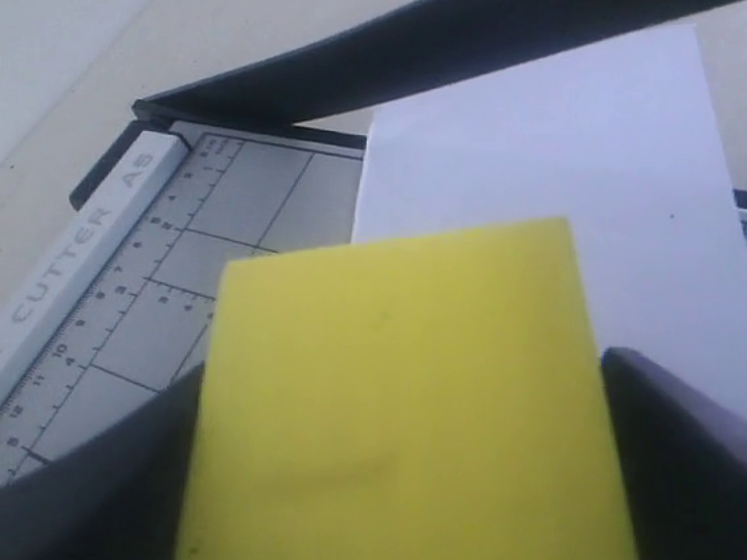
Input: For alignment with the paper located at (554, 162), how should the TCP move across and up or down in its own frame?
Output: Right 3.8 centimeters; up 2.9 centimeters
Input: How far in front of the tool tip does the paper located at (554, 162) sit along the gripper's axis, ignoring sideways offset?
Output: About 8.7 centimeters
